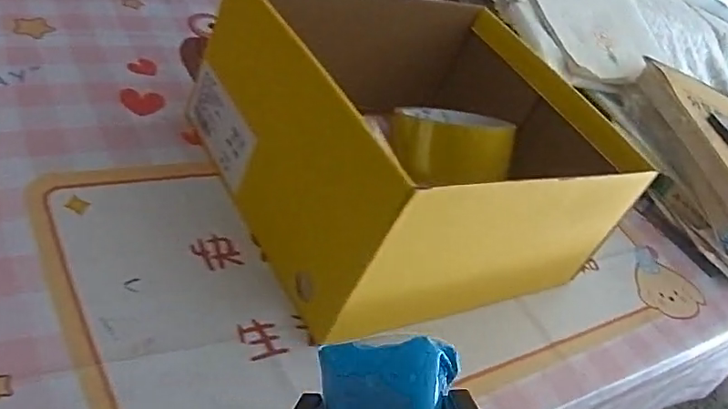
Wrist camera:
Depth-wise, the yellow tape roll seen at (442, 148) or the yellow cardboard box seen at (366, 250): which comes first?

the yellow cardboard box

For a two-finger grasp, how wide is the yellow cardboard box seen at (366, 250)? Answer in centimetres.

about 28.6 centimetres

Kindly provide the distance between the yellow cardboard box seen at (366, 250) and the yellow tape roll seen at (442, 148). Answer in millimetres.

about 163 millimetres

